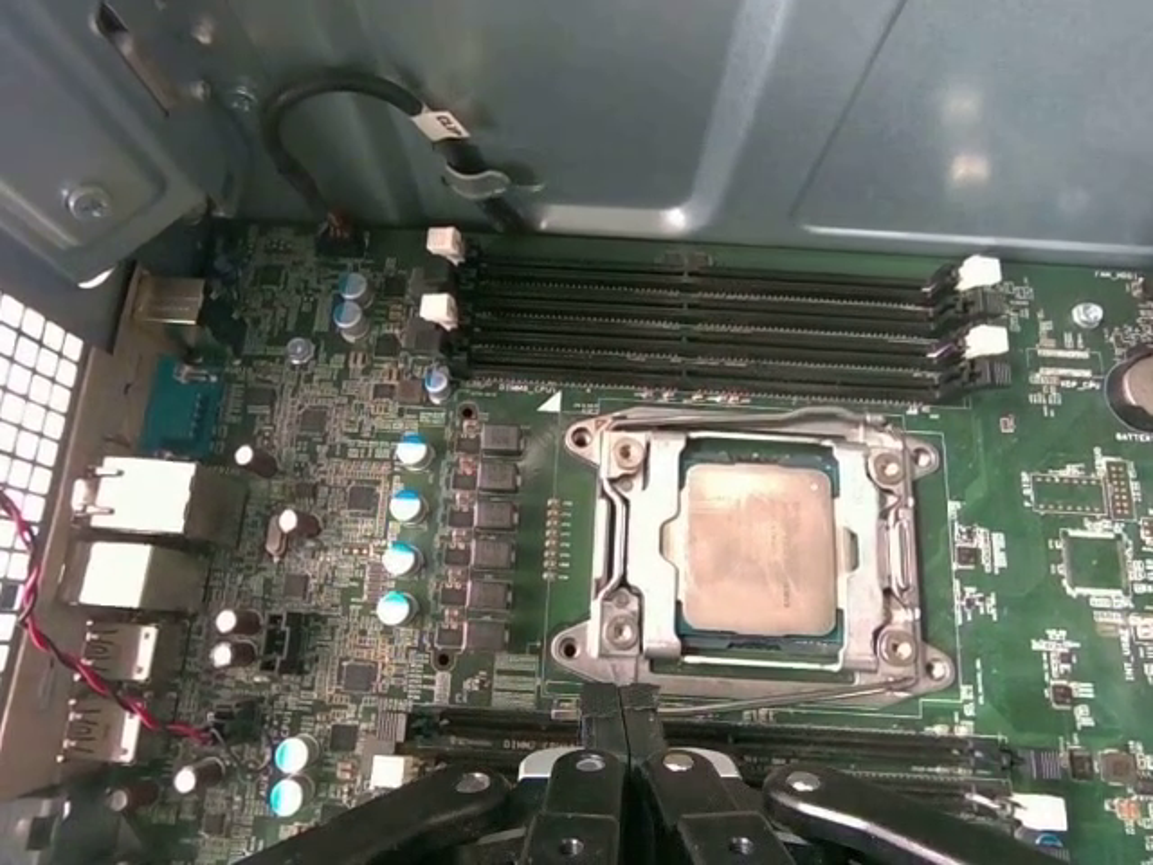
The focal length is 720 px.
[request] Measure the width of the chip located at <757, 546> from the image. Report lengths in cm. Roughly is fine.
[reply] 4 centimeters
[request] The green circuit board located at <1063, 597> is how far from the camera (cm)? Roughly is fine.
[reply] 19 centimeters
[request] Camera distance of the grey metal cover located at <617, 543> (cm)? Roughly is fine.
[reply] 19 centimeters
[request] How far is the chip located at <757, 546> from where the picture was taken (cm)? Roughly is fine.
[reply] 18 centimeters
